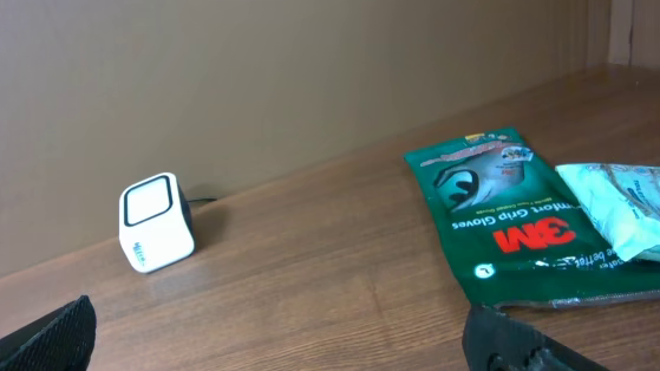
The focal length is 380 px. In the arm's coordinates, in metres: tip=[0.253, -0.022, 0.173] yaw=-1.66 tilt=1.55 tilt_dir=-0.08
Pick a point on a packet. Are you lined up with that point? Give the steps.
Packet: pixel (531, 258)
Where the gripper would land if lowered vertically: below the image
Offset right in the image ≈ 0.154 m
Offset up in the image ≈ 0.179 m
Image right, in the arm's axes = (cos(yaw), sin(yaw)) = (cos(-1.66), sin(-1.66)) = (-0.089, -0.996)
Image up, in the arm's axes = (-sin(yaw), cos(yaw)) = (0.996, -0.089)
Move = offset right × image right + offset up × image up = 0.154 × (-0.089, -0.996) + 0.179 × (0.996, -0.089) = (0.165, -0.169) m
Goal = tip + move = (0.253, -0.022) + (0.165, -0.169) = (0.418, -0.191) m
Distance to move = √(0.165² + (-0.169)²) = 0.236 m
Lined up (within 0.02 m)? 0.236 ≥ 0.02, so no
